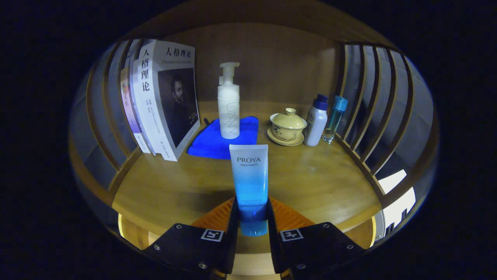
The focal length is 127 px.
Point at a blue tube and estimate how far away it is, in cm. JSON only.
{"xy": [249, 174], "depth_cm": 11.0}
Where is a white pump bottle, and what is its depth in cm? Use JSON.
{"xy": [228, 103], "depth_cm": 21.9}
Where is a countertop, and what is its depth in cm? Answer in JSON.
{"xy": [186, 186], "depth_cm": 17.9}
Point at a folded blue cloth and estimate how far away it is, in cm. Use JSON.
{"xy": [217, 143], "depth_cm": 24.3}
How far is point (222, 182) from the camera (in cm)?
19.6
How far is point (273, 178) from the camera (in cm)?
20.7
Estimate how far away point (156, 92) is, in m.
0.132
